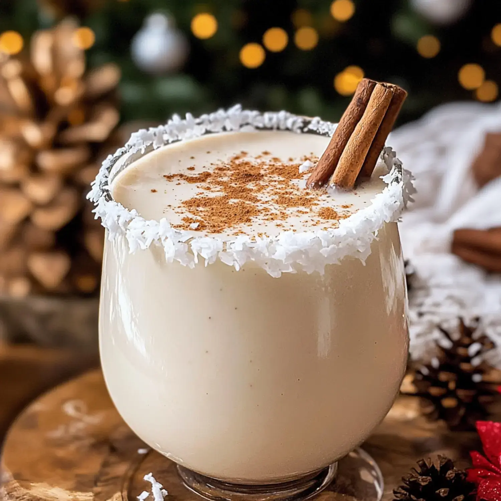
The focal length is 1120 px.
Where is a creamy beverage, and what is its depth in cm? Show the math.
Location: (250, 305)
Edge pixels: (207, 135), (292, 478)
Apparent span = √((292 − 207)² + (478 − 135)²) = 353 px
Physical span ≈ 9.1 cm
Distance from the camera = focal length × physical span / apparent span = 1120 × 9.1 / 353 = 28.9 cm
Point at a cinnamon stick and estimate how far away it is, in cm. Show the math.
Location: (342, 134)
Edge pixels: (313, 187), (371, 80)
Apparent span = √((371 − 313)² + (187 − 80)²) = 122 px
Physical span ≈ 3.4 cm
Distance from the camera = focal length × physical span / apparent span = 1120 × 3.4 / 122 = 31.2 cm
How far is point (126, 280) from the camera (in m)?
0.294
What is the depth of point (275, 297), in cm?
27.7
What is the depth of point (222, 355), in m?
0.282
